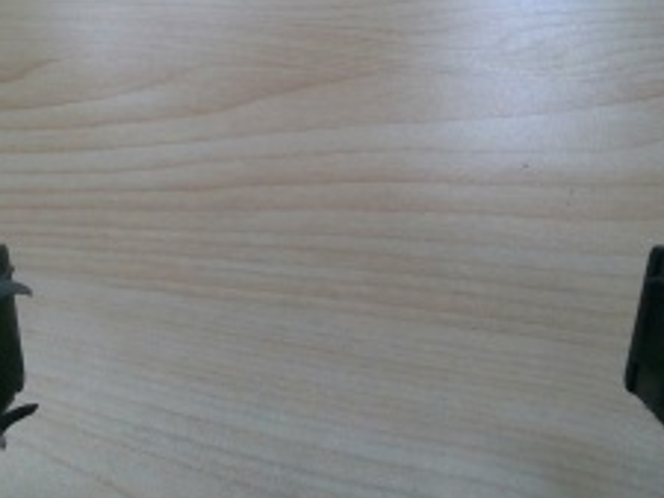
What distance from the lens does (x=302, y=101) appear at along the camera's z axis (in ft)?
0.598

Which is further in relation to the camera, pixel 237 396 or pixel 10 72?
pixel 10 72

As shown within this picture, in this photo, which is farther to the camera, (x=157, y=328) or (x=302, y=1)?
(x=302, y=1)

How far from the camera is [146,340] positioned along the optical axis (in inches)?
5.31

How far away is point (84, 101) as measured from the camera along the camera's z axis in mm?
190

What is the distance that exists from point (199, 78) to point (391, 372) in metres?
0.113

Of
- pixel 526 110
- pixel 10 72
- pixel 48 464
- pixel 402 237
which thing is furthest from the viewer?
pixel 10 72

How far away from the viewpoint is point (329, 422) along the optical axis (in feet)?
0.399

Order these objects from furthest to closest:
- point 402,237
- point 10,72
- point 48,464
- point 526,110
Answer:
point 10,72
point 526,110
point 402,237
point 48,464

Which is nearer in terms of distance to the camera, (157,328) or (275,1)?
(157,328)

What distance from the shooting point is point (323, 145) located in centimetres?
17.0

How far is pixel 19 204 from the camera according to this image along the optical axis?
0.537 ft

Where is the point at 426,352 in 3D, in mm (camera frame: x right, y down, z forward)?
(18, 20, 130)

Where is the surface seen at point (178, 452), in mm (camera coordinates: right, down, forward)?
(-29, 38, 119)

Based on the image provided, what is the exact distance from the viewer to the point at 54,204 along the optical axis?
16.3 cm

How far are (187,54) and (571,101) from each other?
11.5 cm

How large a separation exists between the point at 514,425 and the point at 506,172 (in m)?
0.065

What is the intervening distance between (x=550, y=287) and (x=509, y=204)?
24mm

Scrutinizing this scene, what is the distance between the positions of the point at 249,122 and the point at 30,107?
2.82 inches

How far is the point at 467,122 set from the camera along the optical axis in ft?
0.565

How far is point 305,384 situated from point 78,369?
4.8 centimetres

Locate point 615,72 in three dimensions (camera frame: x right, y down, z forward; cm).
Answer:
(7.6, -4.8, 18.1)

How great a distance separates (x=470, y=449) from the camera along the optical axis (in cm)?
11.7
